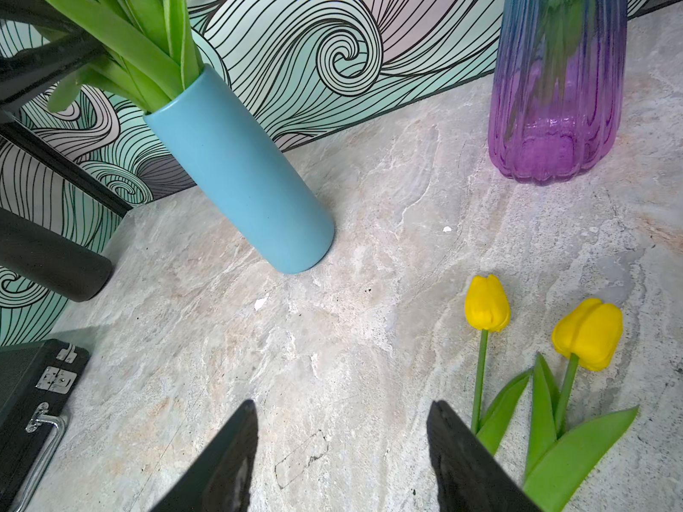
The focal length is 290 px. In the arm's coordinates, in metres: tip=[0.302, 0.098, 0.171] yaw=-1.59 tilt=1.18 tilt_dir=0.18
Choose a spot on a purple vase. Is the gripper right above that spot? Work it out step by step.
Purple vase: at (563, 41)
Where the gripper would land: (435, 464)
Offset right in the image ≈ 0.160 m
Offset up in the image ≈ 0.227 m
Image right, in the arm's axes = (cos(yaw), sin(yaw)) = (cos(-1.59), sin(-1.59)) = (-0.019, -1.000)
Image up, in the arm's axes = (-sin(yaw), cos(yaw)) = (1.000, -0.019)
Move = offset right × image right + offset up × image up = 0.160 × (-0.019, -1.000) + 0.227 × (1.000, -0.019) = (0.224, -0.164) m
New position = tip + move = (0.302, 0.098) + (0.224, -0.164) = (0.526, -0.066) m
Distance to move = √(0.224² + (-0.164)²) = 0.278 m
Lined up (within 0.02 m)? 0.278 ≥ 0.02, so no
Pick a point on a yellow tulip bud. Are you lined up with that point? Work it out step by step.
Yellow tulip bud: at (588, 331)
Where the gripper would land: (435, 464)
Offset right in the image ≈ 0.120 m
Offset up in the image ≈ 0.064 m
Image right, in the arm's axes = (cos(yaw), sin(yaw)) = (cos(-1.59), sin(-1.59)) = (-0.019, -1.000)
Image up, in the arm's axes = (-sin(yaw), cos(yaw)) = (1.000, -0.019)
Move = offset right × image right + offset up × image up = 0.120 × (-0.019, -1.000) + 0.064 × (1.000, -0.019) = (0.062, -0.121) m
New position = tip + move = (0.302, 0.098) + (0.062, -0.121) = (0.364, -0.023) m
Distance to move = √(0.062² + (-0.121)²) = 0.136 m
Lined up (within 0.02 m)? 0.136 ≥ 0.02, so no
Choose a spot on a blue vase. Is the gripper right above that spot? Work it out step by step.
Blue vase: at (204, 126)
Where the gripper would land: (435, 464)
Offset right in the image ≈ -0.114 m
Offset up in the image ≈ 0.207 m
Image right, in the arm's axes = (cos(yaw), sin(yaw)) = (cos(-1.59), sin(-1.59)) = (-0.019, -1.000)
Image up, in the arm's axes = (-sin(yaw), cos(yaw)) = (1.000, -0.019)
Move = offset right × image right + offset up × image up = -0.114 × (-0.019, -1.000) + 0.207 × (1.000, -0.019) = (0.209, 0.110) m
New position = tip + move = (0.302, 0.098) + (0.209, 0.110) = (0.511, 0.208) m
Distance to move = √(0.209² + 0.110²) = 0.236 m
Lined up (within 0.02 m)? 0.236 ≥ 0.02, so no
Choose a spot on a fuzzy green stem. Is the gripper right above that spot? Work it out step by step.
Fuzzy green stem: at (483, 338)
Where the gripper would land: (435, 464)
Offset right in the image ≈ 0.057 m
Offset up in the image ≈ 0.077 m
Image right, in the arm's axes = (cos(yaw), sin(yaw)) = (cos(-1.59), sin(-1.59)) = (-0.019, -1.000)
Image up, in the arm's axes = (-sin(yaw), cos(yaw)) = (1.000, -0.019)
Move = offset right × image right + offset up × image up = 0.057 × (-0.019, -1.000) + 0.077 × (1.000, -0.019) = (0.076, -0.058) m
New position = tip + move = (0.302, 0.098) + (0.076, -0.058) = (0.378, 0.040) m
Distance to move = √(0.076² + (-0.058)²) = 0.096 m
Lined up (within 0.02 m)? 0.096 ≥ 0.02, so no
